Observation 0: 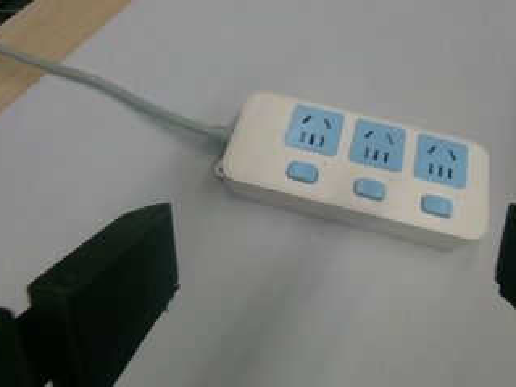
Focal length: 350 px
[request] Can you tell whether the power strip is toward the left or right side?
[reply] right
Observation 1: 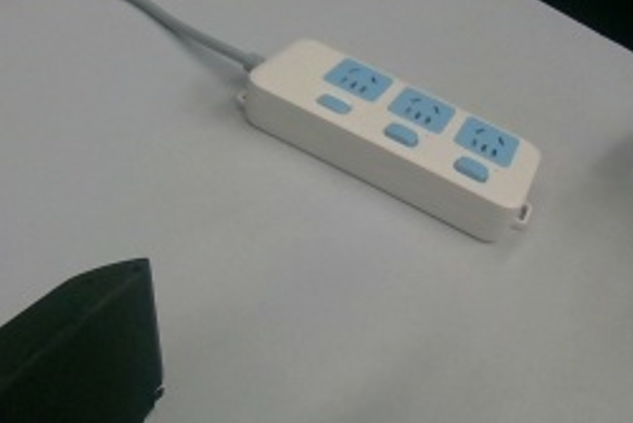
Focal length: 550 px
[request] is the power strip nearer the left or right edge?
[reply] right
